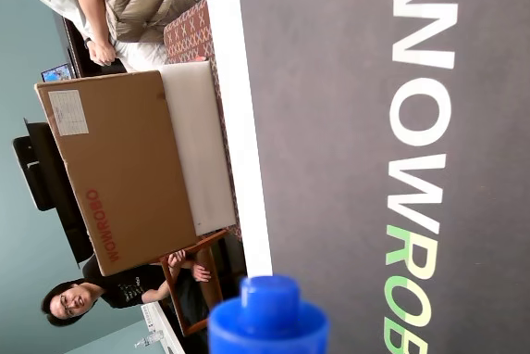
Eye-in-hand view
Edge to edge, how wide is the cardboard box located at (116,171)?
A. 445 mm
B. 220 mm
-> B. 220 mm
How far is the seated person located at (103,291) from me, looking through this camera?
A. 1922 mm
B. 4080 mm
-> A. 1922 mm
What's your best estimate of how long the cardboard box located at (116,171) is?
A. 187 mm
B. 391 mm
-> B. 391 mm
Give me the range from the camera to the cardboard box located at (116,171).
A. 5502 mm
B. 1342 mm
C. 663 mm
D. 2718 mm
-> C. 663 mm
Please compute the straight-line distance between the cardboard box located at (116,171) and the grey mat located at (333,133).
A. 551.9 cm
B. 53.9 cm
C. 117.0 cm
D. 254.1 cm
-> B. 53.9 cm
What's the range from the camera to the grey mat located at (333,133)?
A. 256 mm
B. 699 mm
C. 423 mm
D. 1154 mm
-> A. 256 mm
